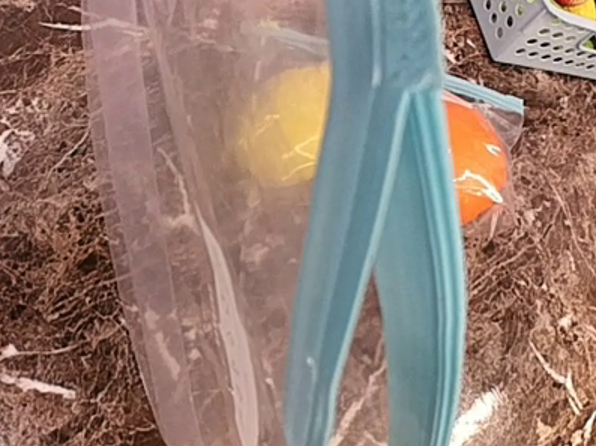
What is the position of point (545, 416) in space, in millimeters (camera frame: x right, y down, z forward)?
(166, 130, 302)

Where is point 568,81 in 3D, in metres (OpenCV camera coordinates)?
(0.245, -0.128, 0.412)

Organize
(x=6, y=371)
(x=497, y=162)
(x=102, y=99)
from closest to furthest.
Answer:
(x=6, y=371) < (x=497, y=162) < (x=102, y=99)

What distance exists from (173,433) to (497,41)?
0.36m

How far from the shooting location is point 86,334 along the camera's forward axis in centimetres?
24.6

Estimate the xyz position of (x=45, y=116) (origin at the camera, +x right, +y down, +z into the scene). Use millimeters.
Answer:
(-148, -62, 274)

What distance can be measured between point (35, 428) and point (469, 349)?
0.25m

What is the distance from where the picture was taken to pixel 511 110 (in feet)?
1.06

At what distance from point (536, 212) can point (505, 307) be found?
8.1 centimetres

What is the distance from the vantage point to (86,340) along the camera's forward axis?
24.5 centimetres

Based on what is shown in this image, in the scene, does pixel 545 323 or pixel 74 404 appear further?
pixel 545 323

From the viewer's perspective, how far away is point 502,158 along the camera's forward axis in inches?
10.45

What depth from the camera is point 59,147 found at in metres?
0.27

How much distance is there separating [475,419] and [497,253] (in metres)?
0.11

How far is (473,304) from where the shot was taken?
31.2cm

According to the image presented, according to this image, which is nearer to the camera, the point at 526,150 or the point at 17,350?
the point at 17,350

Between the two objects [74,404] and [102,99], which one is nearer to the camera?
[74,404]

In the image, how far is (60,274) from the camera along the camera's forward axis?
25.1cm

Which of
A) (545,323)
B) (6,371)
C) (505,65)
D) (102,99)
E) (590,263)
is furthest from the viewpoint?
(505,65)

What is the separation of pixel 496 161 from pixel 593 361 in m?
0.19

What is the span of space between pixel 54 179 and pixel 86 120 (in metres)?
0.04

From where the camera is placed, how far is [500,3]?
360mm

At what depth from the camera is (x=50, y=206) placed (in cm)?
26.0
